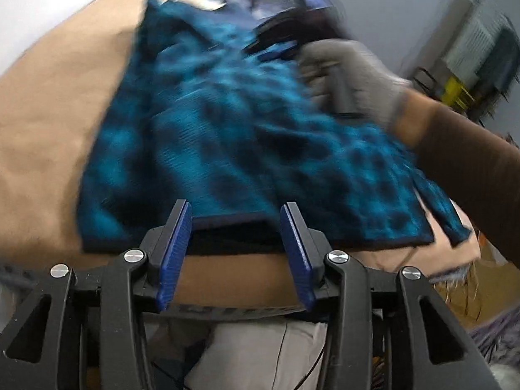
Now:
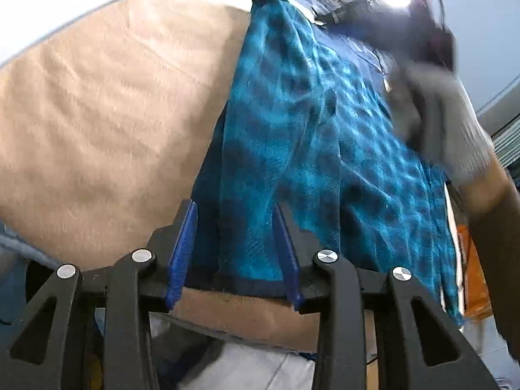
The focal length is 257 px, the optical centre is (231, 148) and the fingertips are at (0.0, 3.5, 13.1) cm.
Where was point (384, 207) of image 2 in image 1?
[308, 146]
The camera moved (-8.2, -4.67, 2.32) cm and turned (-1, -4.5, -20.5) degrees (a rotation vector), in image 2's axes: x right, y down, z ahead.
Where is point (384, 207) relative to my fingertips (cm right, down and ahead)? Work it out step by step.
In image 1: (308, 146)
Lens distortion: too large to triangulate
Depth by eye ≈ 28.2 cm
Right of the camera ≈ 19.7 cm
Down from the camera ≈ 7.6 cm
Offset = (right, down, depth) - fingertips = (19.7, 7.6, 28.2) - (0.0, 3.5, 13.1) = (19.7, 4.1, 15.1) cm
Between the fingers? no
